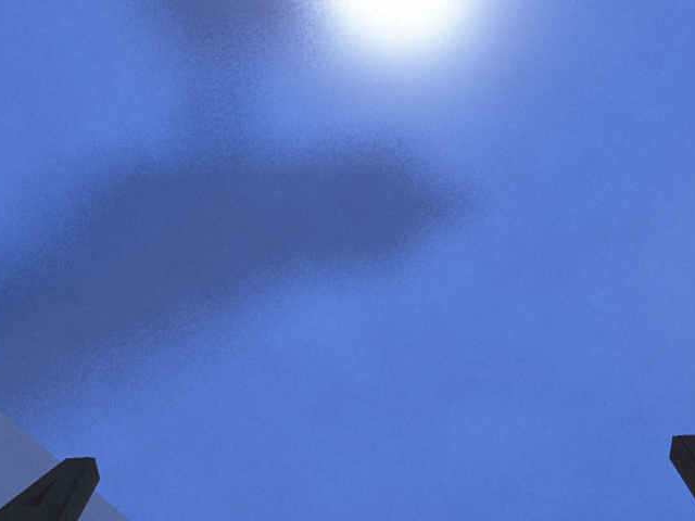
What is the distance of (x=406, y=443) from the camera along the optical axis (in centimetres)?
33.9

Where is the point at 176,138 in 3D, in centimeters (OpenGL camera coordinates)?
(-7.0, 5.0, -27.8)

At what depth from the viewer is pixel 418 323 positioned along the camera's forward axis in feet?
1.028

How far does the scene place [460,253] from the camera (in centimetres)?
30.0

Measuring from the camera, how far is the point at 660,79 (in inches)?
10.71

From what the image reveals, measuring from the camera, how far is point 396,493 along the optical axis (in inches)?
13.83

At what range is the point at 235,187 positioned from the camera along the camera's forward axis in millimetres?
286

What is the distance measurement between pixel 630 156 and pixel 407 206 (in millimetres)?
99

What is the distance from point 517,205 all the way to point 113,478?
0.241 m

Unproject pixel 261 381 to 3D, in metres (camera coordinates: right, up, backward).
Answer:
(-0.041, -0.058, -0.323)

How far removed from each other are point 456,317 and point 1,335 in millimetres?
209

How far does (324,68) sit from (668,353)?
0.215m

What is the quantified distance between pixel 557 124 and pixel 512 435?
0.160 metres

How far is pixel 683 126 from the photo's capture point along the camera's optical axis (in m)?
0.280

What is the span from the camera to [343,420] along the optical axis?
1.092 feet

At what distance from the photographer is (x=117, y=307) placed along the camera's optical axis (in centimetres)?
30.7

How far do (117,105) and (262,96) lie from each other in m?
0.058

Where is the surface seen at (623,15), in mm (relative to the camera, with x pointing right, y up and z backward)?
(111, 98, -262)
